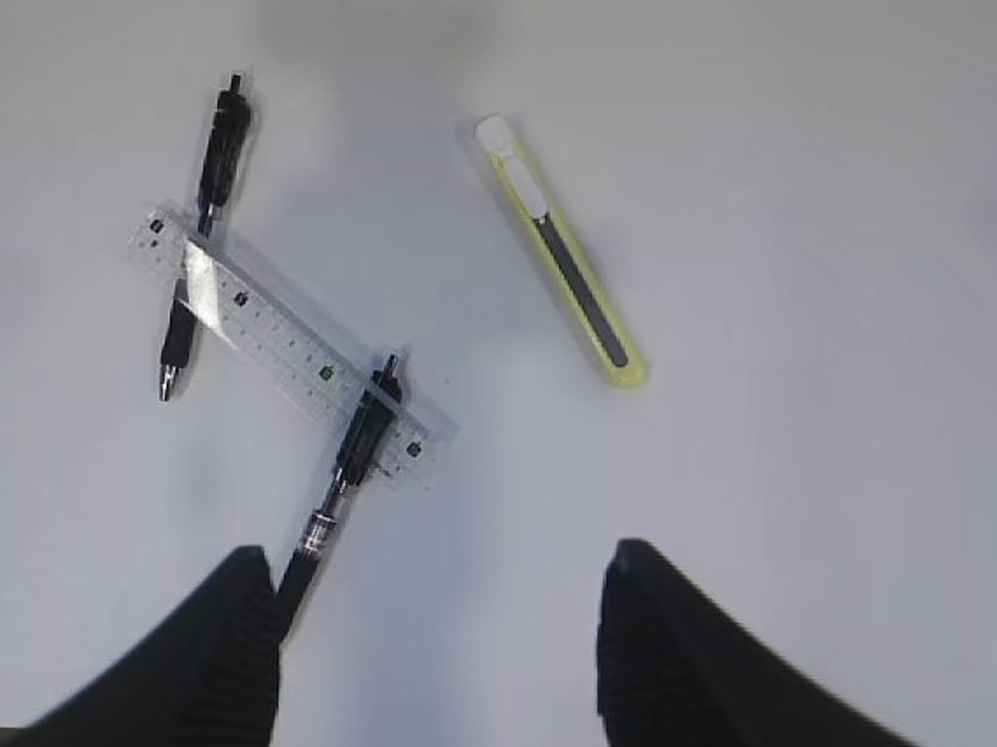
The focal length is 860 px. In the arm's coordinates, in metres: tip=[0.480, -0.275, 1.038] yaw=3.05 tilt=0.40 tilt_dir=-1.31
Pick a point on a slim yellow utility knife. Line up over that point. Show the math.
Slim yellow utility knife: pixel (559, 249)
Where the gripper would land: (505, 418)
Offset right in the image ≈ 0.023 m
Offset up in the image ≈ 0.071 m
Image right, in the arm's axes = (cos(yaw), sin(yaw)) = (cos(3.05), sin(3.05)) = (-0.996, 0.091)
Image up, in the arm's axes = (-sin(yaw), cos(yaw)) = (-0.091, -0.996)
Move = offset right × image right + offset up × image up = 0.023 × (-0.996, 0.091) + 0.071 × (-0.091, -0.996) = (-0.029, -0.069) m
New position = tip + move = (0.480, -0.275) + (-0.029, -0.069) = (0.451, -0.344) m
Length of the move = √((-0.029)² + (-0.069)²) = 0.075 m
Lined up before moving (within 0.02 m)? 0.075 ≥ 0.02, so no
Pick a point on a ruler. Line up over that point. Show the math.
Ruler: pixel (235, 298)
Where the gripper would land: (505, 418)
Offset right in the image ≈ -0.116 m
Offset up in the image ≈ 0.052 m
Image right, in the arm's axes = (cos(yaw), sin(yaw)) = (cos(3.05), sin(3.05)) = (-0.996, 0.091)
Image up, in the arm's axes = (-sin(yaw), cos(yaw)) = (-0.091, -0.996)
Move = offset right × image right + offset up × image up = -0.116 × (-0.996, 0.091) + 0.052 × (-0.091, -0.996) = (0.111, -0.062) m
New position = tip + move = (0.480, -0.275) + (0.111, -0.062) = (0.591, -0.337) m
Length of the move = √(0.111² + (-0.062)²) = 0.127 m
Lined up before moving (within 0.02 m)? 0.127 ≥ 0.02, so no
